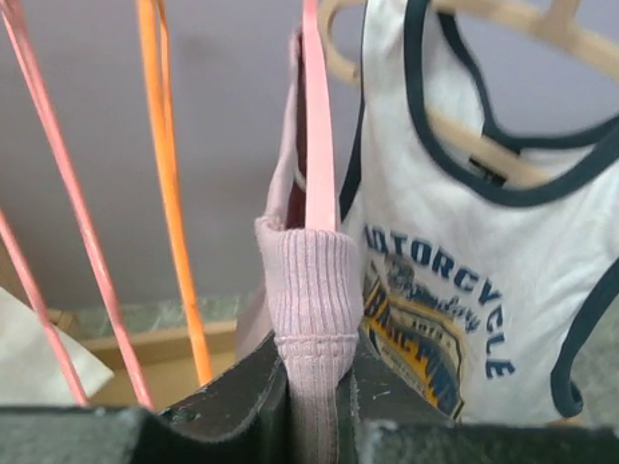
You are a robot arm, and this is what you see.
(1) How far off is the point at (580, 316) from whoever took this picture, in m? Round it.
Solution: The point at (580, 316) sits about 0.37 metres away.
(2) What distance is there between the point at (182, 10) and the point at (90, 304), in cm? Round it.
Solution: Roughly 41 centimetres in a straight line.
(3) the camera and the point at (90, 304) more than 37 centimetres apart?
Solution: yep
